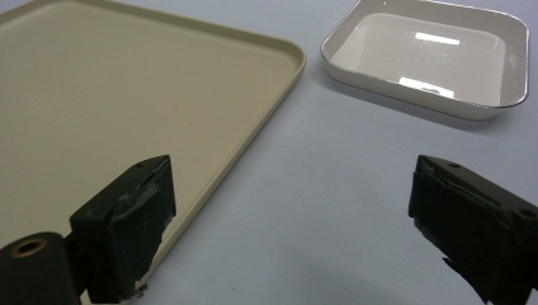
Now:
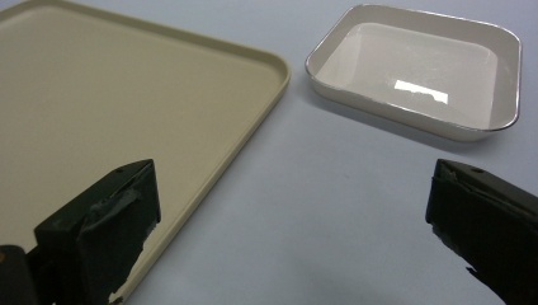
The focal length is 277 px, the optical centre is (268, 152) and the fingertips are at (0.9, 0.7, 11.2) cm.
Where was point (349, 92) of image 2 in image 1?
[364, 74]
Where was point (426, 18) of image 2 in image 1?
[435, 7]
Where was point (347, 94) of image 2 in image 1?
[361, 77]
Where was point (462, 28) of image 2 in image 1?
[470, 17]
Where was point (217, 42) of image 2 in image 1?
[234, 31]
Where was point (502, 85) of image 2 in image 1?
[511, 68]
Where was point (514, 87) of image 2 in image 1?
[523, 69]
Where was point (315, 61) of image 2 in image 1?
[329, 46]
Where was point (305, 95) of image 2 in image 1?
[320, 79]
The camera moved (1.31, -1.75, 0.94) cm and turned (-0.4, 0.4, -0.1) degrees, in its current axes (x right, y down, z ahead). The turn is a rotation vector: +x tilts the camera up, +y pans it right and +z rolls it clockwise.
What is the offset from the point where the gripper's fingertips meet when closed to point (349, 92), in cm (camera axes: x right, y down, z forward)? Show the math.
Same point in image 1: (364, 74)
Lens distortion: small
Without the rotation = (364, 74) rotated by (0.4, -0.4, 0.1) degrees = (362, 72)
Shift in y = 72 − 92 = -20 px
Pixels from centre = 72 − 152 = -80 px
Depth = (focal length × move down − pixels from centre × move ahead) / shift = (277 × (-1.75) − (-80) × 0.94) / (-20) = (-484.75 − (-75.2)) / (-20) = -409.55 / (-20) = 20.5 cm
Right of the camera = (x − centre x) × depth / focal length = (349 − 268) × 20.5 / 277 = 6.0 cm
Down from the camera = (y − centre y) × depth / focal length = (92 − 152) × 20.5 / 277 = -4.4 cm
Offset = (right, down, depth) − fingertips = (6.0, -4.4, 20.5) − (0.9, 0.7, 11.2) = (5.1, -5.1, 9.3) cm
Between the fingers? no
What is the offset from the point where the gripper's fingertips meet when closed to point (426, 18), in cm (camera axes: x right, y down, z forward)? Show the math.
Same point in image 1: (435, 7)
Lens distortion: small
Without the rotation = (435, 7) rotated by (0.4, -0.4, 0.1) degrees = (433, 5)
Shift in y = 5 − 18 = -13 px
Pixels from centre = 5 − 152 = -147 px
Depth = (focal length × move down − pixels from centre × move ahead) / shift = (277 × (-1.75) − (-147) × 0.94) / (-13) = (-484.75 − (-138.18)) / (-13) = -346.57 / (-13) = 26.7 cm
Right of the camera ≈ 15.5 cm
Down from the camera ≈ -13.0 cm
Offset = (right, down, depth) − fingertips = (15.5, -13.0, 26.7) − (0.9, 0.7, 11.2) = (14.6, -13.7, 15.5) cm
Between the fingers? no
